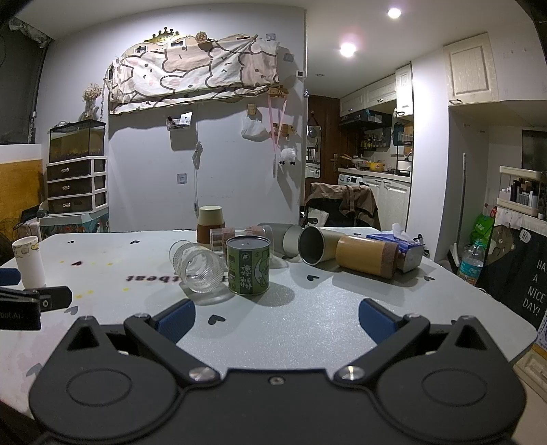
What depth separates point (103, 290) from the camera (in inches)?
15.02

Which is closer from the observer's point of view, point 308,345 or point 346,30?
point 308,345

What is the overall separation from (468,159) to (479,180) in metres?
0.217

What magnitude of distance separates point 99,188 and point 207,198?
0.625 meters

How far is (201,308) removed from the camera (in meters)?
0.366

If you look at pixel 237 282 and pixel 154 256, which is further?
pixel 154 256

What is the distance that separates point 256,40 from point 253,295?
4.517 ft

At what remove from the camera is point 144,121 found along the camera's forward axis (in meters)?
1.148

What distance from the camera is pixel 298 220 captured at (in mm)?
1470

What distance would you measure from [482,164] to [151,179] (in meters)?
2.365

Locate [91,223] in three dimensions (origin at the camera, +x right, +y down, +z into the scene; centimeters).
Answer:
(-96.0, -7.4, 104.4)

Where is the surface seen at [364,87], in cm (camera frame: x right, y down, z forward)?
(101.8, -179.1, 253.5)

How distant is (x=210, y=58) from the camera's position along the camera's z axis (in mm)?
1091

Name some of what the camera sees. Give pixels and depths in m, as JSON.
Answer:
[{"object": "green can", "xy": [248, 265], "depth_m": 0.399}, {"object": "ribbed goblet", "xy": [198, 269], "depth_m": 0.398}]

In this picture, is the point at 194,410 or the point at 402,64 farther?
the point at 402,64

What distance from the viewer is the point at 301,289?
0.443 meters

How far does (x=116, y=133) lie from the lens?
1.132 metres

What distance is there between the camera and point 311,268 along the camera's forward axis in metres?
0.528
